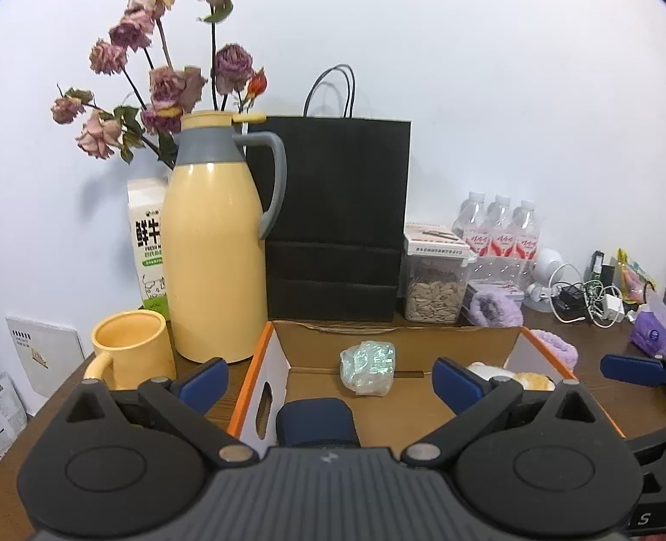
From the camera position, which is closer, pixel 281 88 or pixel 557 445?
pixel 557 445

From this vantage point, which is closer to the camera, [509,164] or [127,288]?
[509,164]

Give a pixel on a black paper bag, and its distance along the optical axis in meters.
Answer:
[337, 218], 0.502 meters

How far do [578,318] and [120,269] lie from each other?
1.060 metres

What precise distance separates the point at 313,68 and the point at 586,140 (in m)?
0.653

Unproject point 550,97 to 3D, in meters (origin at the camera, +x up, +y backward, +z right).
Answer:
(0.397, -0.521, 0.493)

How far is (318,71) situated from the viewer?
52.3 centimetres

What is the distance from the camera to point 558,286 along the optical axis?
2.028 ft

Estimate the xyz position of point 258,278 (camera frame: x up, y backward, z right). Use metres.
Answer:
(-0.011, -0.409, -0.096)

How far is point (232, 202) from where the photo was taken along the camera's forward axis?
35.4 centimetres

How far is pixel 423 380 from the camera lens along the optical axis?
38.1cm

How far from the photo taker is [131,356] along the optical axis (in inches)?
11.08

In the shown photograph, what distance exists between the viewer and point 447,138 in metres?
0.564

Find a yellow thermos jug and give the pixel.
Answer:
(213,261)

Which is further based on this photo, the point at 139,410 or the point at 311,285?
the point at 311,285

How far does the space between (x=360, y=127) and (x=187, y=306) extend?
35.7cm

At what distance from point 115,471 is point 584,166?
34.95 inches

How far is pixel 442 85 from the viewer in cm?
52.9

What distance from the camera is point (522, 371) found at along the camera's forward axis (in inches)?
13.89
